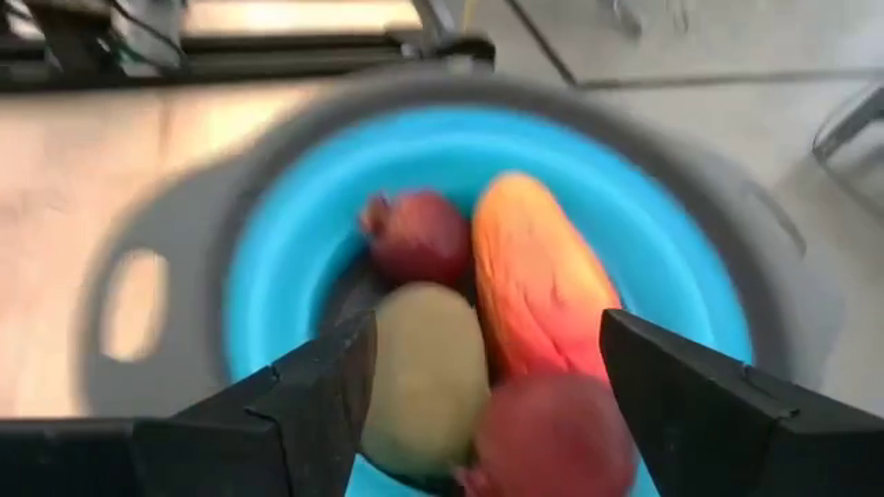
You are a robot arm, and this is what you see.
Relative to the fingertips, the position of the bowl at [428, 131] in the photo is higher.
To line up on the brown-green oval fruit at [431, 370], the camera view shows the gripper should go down.
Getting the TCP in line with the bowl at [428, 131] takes 0.7 inches left and 1.4 inches up.
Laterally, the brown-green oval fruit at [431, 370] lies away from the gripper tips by 0.6 inches left.
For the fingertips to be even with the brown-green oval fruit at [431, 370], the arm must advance 1.2 inches.
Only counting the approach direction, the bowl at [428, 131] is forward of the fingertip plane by 4.3 inches.
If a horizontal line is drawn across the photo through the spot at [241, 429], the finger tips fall above it.
